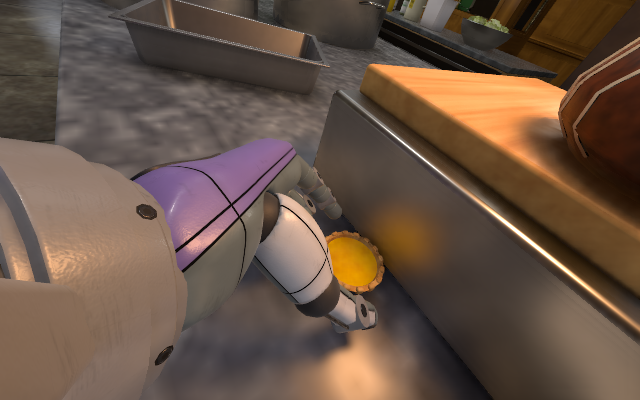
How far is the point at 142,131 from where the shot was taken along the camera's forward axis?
0.262 m

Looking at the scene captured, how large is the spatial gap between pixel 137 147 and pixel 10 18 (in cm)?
351.5

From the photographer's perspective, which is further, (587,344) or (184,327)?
(587,344)

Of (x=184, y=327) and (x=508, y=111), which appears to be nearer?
(x=184, y=327)

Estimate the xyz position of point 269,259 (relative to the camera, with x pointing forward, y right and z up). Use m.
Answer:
(0.090, -0.019, -0.022)

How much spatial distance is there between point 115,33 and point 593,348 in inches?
26.67

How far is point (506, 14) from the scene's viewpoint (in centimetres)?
260.3

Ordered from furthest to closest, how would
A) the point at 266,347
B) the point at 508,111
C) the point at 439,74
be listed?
1. the point at 439,74
2. the point at 508,111
3. the point at 266,347

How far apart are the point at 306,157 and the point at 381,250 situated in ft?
0.496

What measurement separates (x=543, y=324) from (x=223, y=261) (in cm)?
15.8

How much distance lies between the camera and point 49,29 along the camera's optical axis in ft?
7.124

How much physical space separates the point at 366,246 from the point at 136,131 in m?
0.265

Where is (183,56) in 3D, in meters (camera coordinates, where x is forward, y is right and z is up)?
(0.364, -0.204, 0.214)

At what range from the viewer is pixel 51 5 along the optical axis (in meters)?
2.568

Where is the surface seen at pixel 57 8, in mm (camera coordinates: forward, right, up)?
(2550, -2743, 2001)

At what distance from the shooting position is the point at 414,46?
1572mm

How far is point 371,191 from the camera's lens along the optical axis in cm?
20.1

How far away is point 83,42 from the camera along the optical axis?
0.373m

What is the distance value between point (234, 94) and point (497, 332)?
1.336 ft

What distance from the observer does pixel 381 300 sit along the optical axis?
0.625 ft

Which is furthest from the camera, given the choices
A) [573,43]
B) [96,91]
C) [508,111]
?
[573,43]

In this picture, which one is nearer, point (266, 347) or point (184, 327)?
point (184, 327)

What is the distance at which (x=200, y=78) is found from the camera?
0.384 meters
